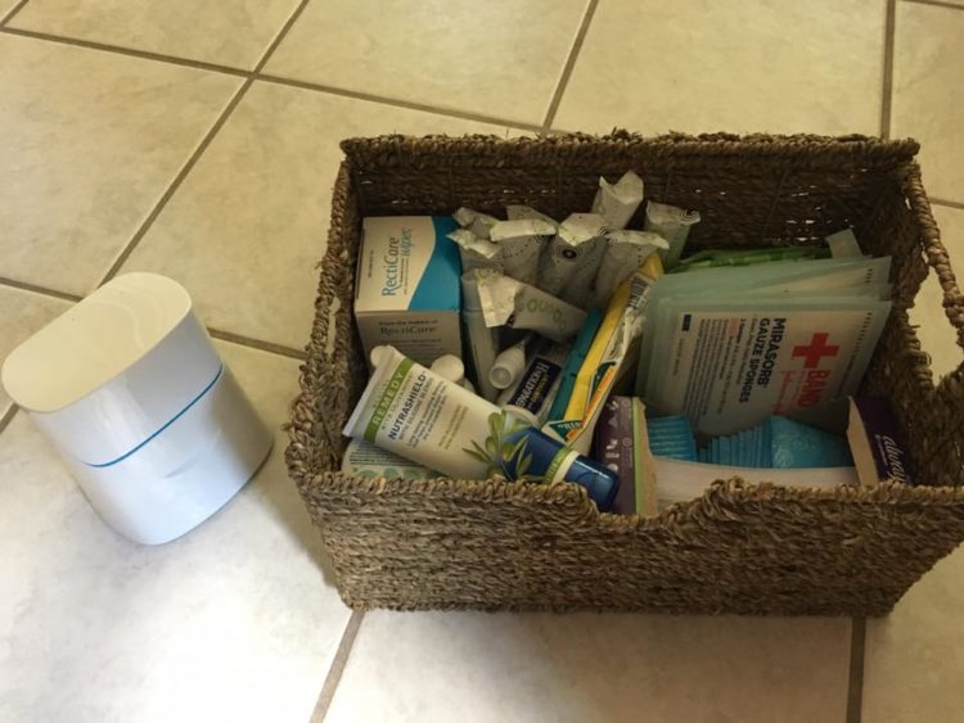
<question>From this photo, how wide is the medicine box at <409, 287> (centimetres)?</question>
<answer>About 6.4 centimetres.</answer>
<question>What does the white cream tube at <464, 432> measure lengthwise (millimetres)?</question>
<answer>Roughly 156 millimetres.</answer>
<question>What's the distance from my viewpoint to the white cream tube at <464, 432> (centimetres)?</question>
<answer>About 78.2 centimetres from the camera.</answer>
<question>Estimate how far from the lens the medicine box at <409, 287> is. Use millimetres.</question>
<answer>Depth: 831 millimetres.</answer>
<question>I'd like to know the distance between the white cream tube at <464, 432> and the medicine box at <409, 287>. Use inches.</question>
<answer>Close to 4.1 inches.</answer>
